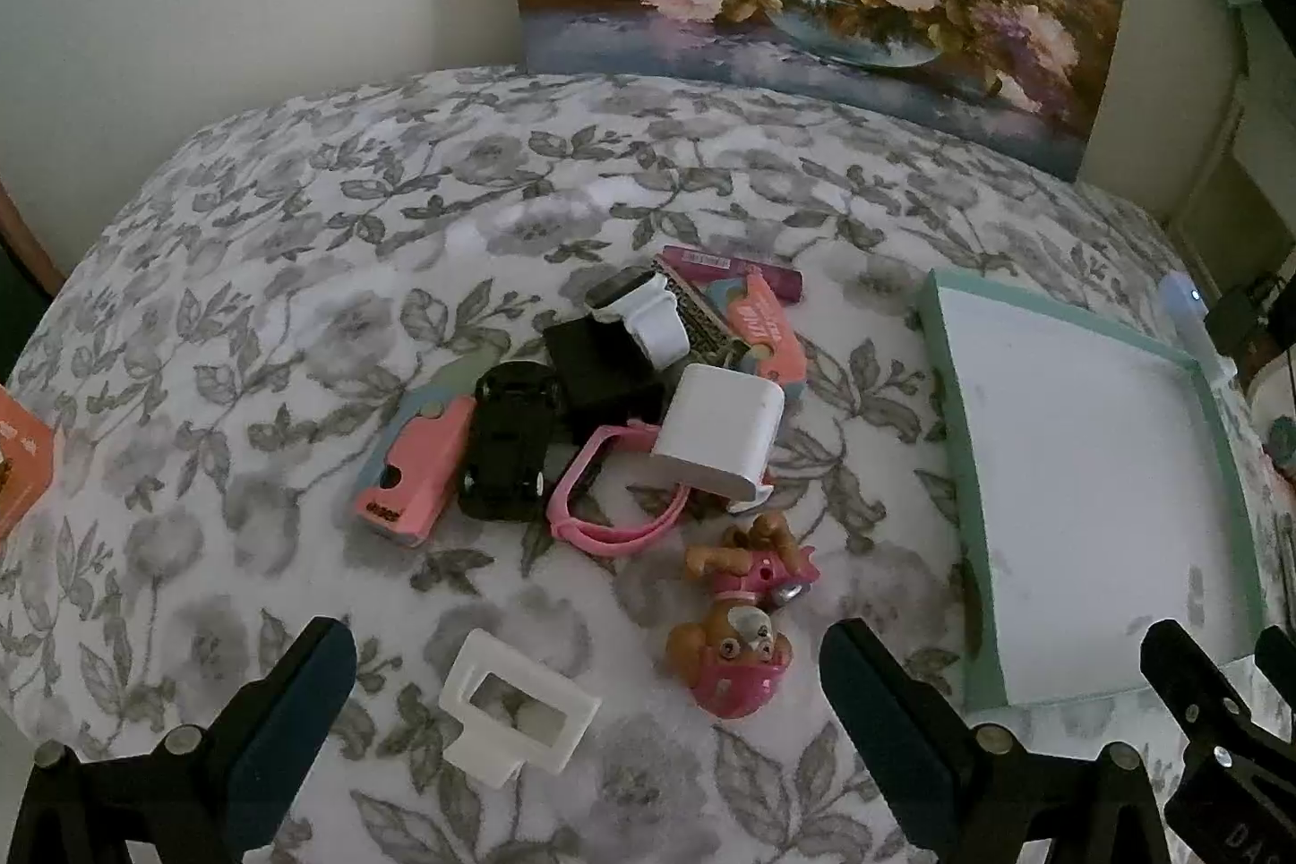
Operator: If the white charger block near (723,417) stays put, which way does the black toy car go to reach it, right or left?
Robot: right
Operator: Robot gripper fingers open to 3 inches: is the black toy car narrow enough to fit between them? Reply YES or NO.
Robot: YES
